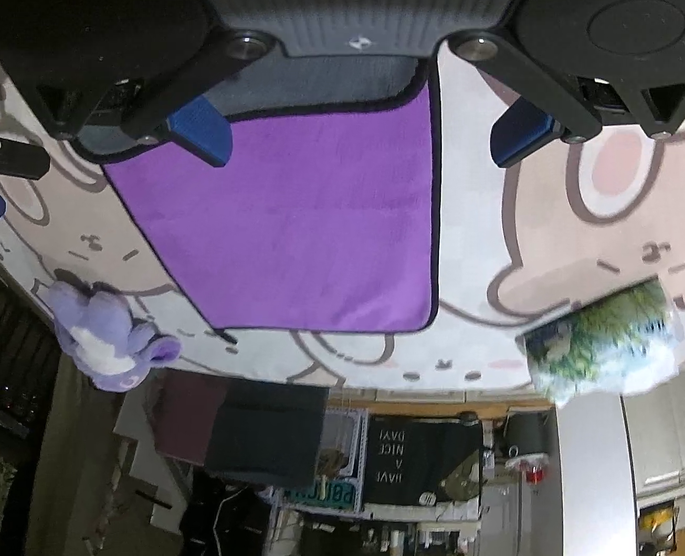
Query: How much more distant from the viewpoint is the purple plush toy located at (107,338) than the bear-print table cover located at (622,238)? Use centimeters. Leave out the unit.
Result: 18.1
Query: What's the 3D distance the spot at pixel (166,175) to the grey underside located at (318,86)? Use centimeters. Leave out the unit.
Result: 16.7
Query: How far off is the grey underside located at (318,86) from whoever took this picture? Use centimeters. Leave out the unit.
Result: 21.6
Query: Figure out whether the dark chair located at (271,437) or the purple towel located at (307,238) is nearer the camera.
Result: purple towel
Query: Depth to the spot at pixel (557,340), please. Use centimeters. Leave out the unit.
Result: 37.9
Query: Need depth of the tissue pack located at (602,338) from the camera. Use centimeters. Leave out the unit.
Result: 33.1
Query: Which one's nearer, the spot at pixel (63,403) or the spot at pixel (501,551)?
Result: spot at pixel (501,551)
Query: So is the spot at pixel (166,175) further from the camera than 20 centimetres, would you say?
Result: Yes.
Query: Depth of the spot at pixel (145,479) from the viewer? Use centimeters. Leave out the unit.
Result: 186.1
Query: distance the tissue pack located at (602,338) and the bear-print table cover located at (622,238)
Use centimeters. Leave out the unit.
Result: 10.6
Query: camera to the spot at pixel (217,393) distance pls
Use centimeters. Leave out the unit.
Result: 191.3
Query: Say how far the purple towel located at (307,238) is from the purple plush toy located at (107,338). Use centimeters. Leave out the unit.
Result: 34.5
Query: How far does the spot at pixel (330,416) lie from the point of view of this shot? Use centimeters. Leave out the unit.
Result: 203.2
